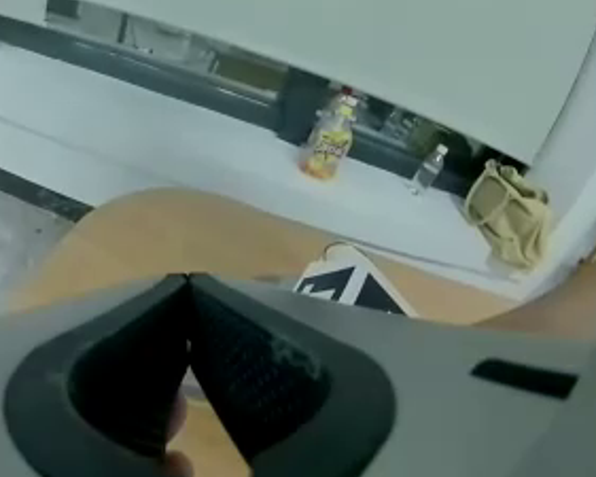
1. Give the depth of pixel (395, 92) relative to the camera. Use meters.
0.85 m
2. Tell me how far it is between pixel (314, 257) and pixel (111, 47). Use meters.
0.94 m
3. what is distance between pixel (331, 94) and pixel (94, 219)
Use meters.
0.77 m
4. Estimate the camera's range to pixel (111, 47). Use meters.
0.80 m
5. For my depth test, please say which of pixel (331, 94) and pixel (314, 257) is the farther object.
pixel (331, 94)
